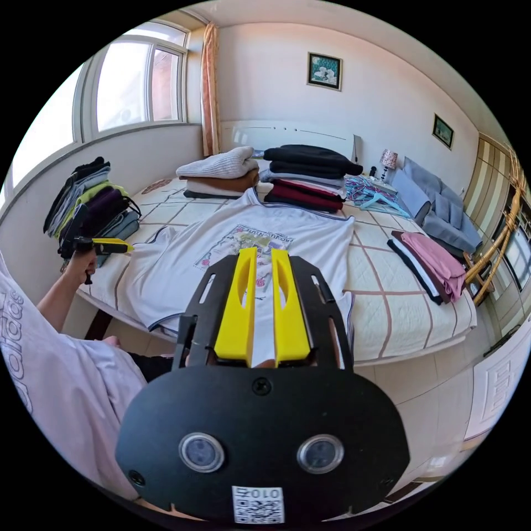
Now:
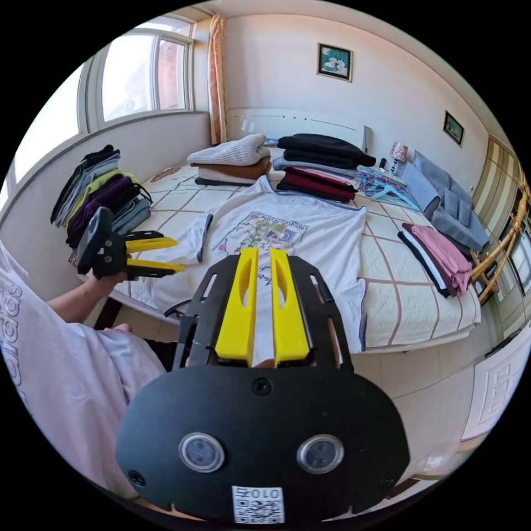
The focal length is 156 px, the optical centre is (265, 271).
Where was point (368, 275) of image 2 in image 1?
[355, 287]
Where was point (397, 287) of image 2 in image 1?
[387, 298]
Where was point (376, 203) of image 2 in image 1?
[365, 212]
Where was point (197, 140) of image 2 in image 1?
[189, 152]
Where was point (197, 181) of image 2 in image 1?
[185, 193]
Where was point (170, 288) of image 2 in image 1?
[154, 302]
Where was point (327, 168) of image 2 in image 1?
[314, 179]
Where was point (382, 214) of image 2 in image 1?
[371, 222]
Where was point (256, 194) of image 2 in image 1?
[242, 207]
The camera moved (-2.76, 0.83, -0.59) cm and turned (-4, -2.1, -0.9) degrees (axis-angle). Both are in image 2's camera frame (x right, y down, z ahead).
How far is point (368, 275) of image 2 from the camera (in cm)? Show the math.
Match in image 1: (355, 287)
Lens distortion: too large to triangulate
Estimated depth ≈ 35.4 cm
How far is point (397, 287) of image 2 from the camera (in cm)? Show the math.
Match in image 1: (387, 298)
Lens distortion: too large to triangulate
Estimated depth ≈ 33.0 cm
